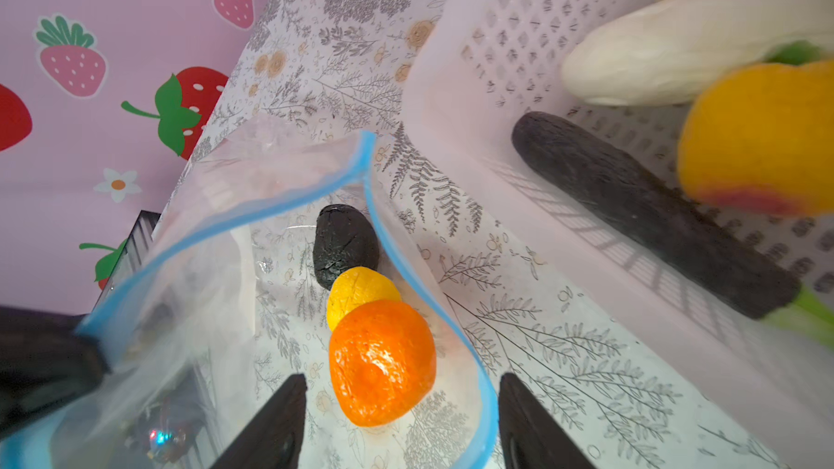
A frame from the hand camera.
Q: To shrink the gap between the orange fruit at (384, 363) and the yellow toy fruit at (765, 139), which way in the picture should the orange fruit at (384, 363) be slid, left or right?
A: right
Q: To move the view from the orange fruit at (384, 363) over to the yellow toy fruit at (765, 139), should the frame pan right or left?
A: right
Q: If the photo is trimmed a little at a time from the bottom, which of the orange fruit at (384, 363) or the yellow toy fruit at (765, 139) gets cut off first?
A: the orange fruit
